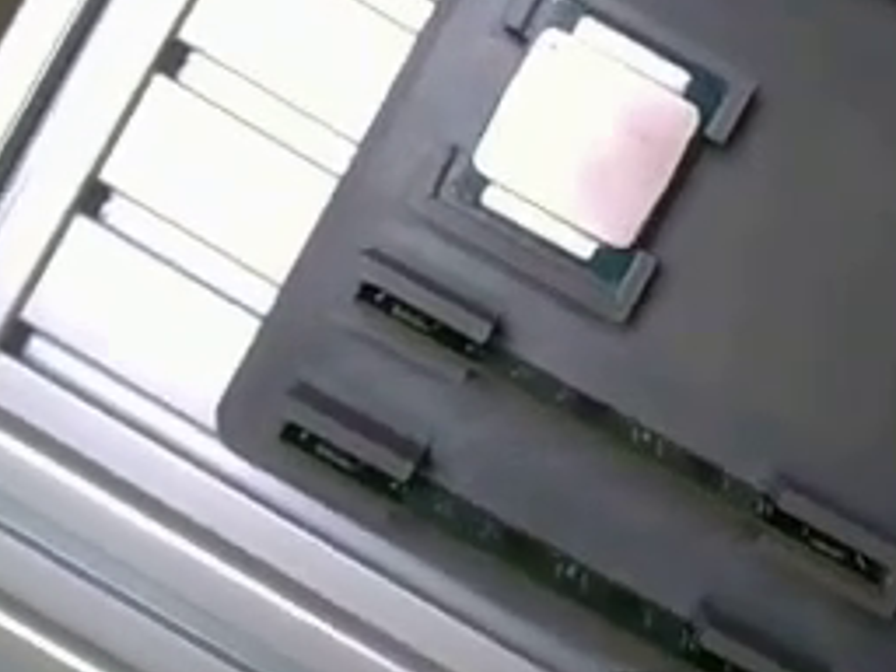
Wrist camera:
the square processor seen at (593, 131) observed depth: 31.2 cm
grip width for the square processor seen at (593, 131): 4.2 cm
